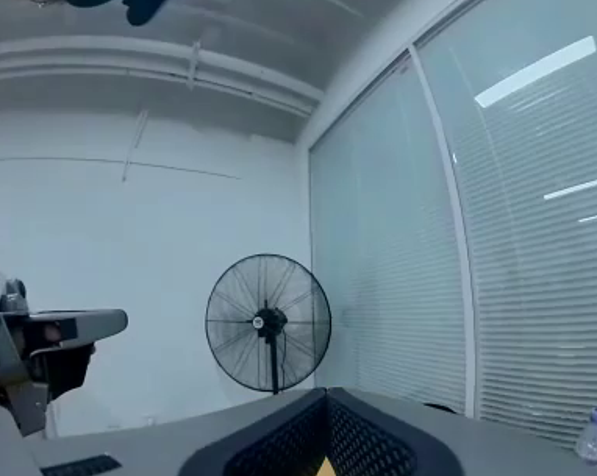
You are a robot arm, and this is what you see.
How do the spot at column 504, row 234 and the spot at column 282, row 94 compare, which is closer to the camera?
(1) the spot at column 504, row 234
(2) the spot at column 282, row 94
=> 1
Work out how far the spot at column 305, row 136 is from the spot at column 282, row 94.
(1) 155 centimetres
(2) 97 centimetres
(3) 61 centimetres
(4) 38 centimetres
=> 4
how far away is the spot at column 305, row 136 from the camera in this shot
(1) 193 centimetres
(2) 24 centimetres
(3) 48 centimetres
(4) 96 centimetres
=> 1
Is the spot at column 224, row 206 located more distant from the camera compared to the spot at column 402, row 117?
(1) Yes
(2) No
=> 1
Estimate the camera's range to the spot at column 297, row 55.
(1) 179 centimetres
(2) 42 centimetres
(3) 367 centimetres
(4) 87 centimetres
=> 1
